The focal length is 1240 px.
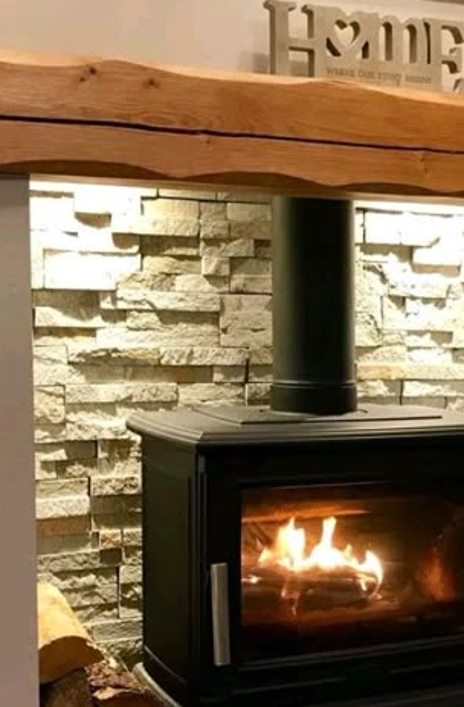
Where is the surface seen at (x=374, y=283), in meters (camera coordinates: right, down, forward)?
(0.38, -0.18, 3.30)

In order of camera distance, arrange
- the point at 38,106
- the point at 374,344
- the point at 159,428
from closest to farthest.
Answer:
the point at 38,106 < the point at 159,428 < the point at 374,344

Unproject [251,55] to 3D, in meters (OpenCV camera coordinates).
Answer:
(0.04, -0.61, 2.63)

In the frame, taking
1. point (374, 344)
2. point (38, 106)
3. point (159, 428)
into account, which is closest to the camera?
point (38, 106)

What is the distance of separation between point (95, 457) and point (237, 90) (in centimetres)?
101

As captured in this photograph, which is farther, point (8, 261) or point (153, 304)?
point (153, 304)

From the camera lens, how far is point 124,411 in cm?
302

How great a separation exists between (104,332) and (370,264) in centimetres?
76

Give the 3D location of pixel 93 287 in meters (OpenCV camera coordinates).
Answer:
(-0.32, -0.15, 2.96)

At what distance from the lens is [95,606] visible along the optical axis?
302 centimetres

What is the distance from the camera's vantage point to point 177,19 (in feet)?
8.44

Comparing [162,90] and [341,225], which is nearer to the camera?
[162,90]

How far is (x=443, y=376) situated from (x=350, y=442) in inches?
34.8

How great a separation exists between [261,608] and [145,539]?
0.39m

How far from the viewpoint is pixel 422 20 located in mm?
2710

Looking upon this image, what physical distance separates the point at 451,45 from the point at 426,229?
2.19 feet

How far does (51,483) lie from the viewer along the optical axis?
9.65ft

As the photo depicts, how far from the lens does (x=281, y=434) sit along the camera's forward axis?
8.27ft

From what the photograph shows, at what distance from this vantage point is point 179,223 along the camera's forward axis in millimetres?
3045

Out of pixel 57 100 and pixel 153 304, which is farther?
pixel 153 304

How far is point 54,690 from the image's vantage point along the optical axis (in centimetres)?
248

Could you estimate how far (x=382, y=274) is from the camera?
10.9ft

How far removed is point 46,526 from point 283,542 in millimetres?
626
